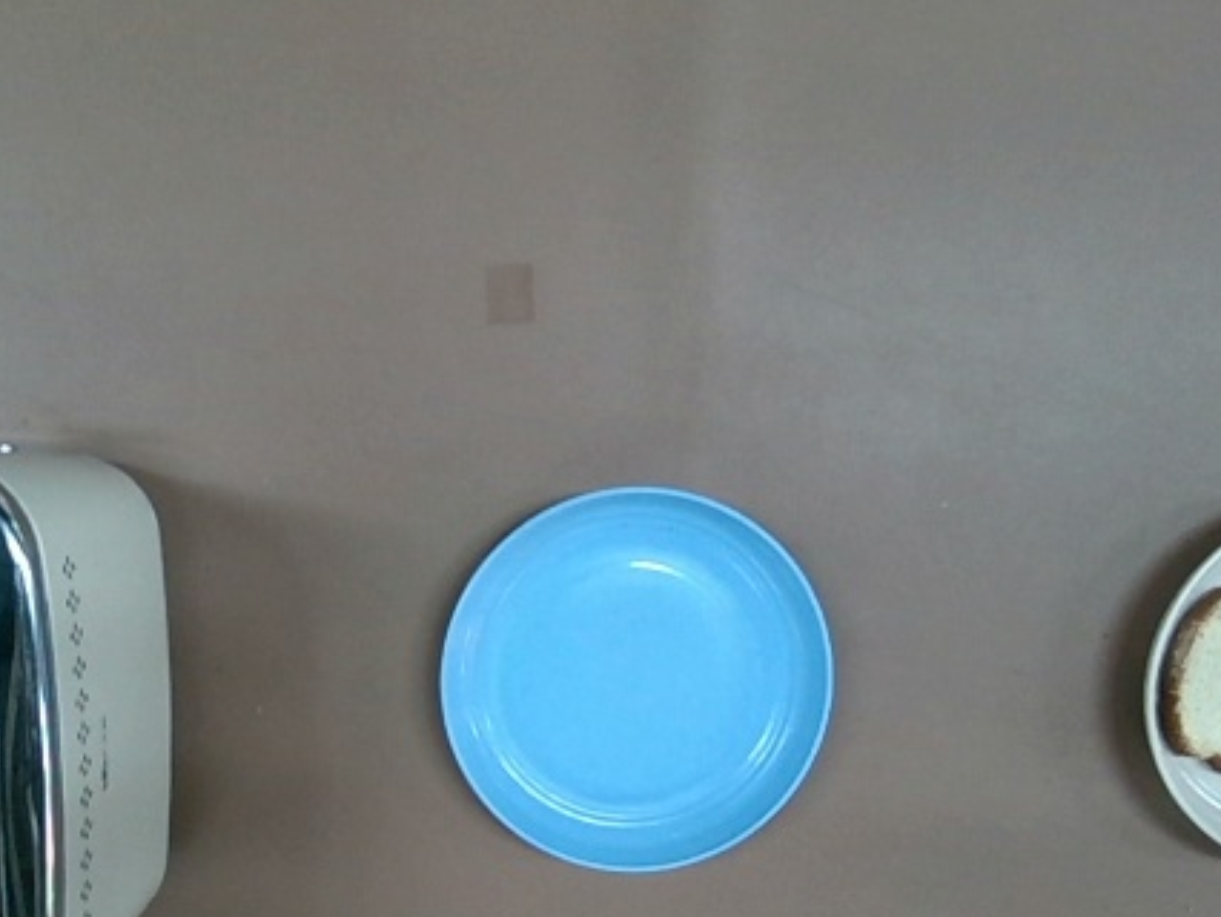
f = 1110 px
Q: Moving the blue plate @ <640, 680> horizontally to reach the toaster @ <73, 729>: right or left?
A: Left.
Q: Does the blue plate @ <640, 680> span more than 0.3 m in width? Reply YES or NO.
A: NO.
